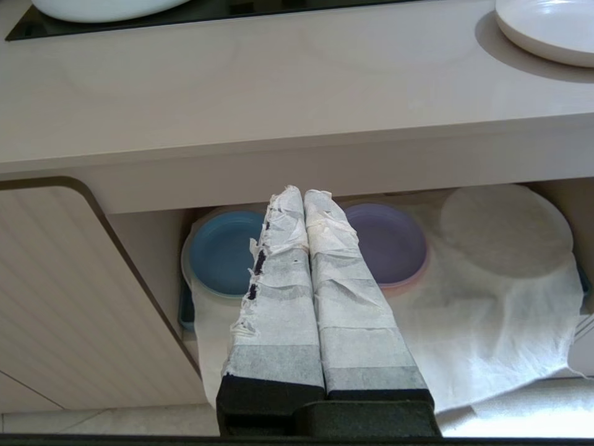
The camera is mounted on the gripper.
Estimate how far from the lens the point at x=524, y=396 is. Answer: 43.0 inches
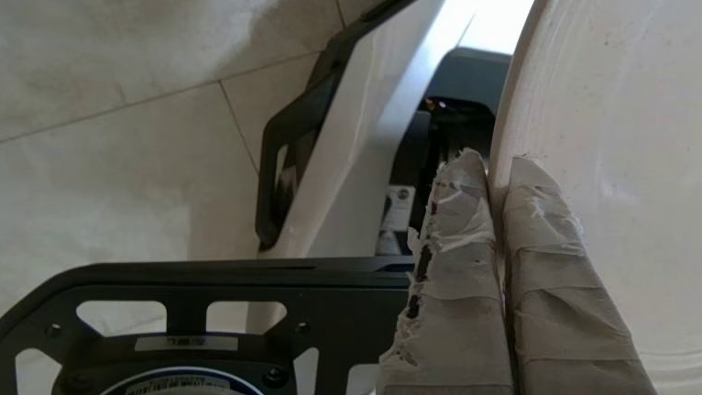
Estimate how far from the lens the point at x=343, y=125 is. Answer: 24.8 inches
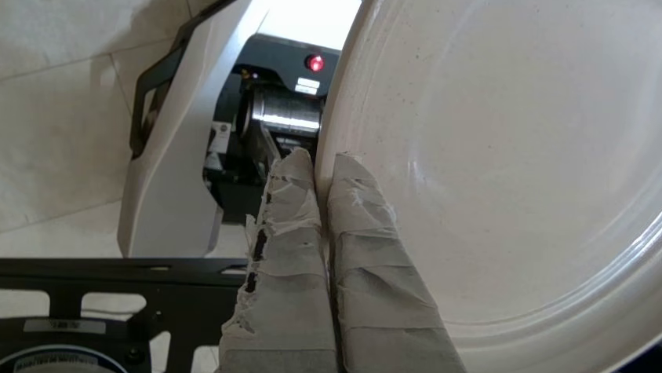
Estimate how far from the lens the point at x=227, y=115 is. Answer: 36.6 inches
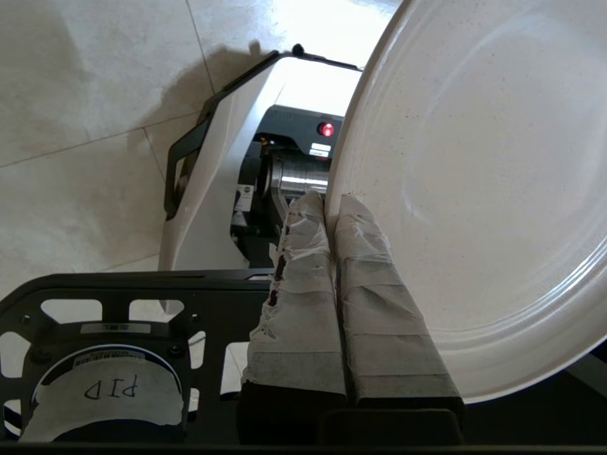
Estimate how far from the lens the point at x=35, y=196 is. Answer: 37.2 inches
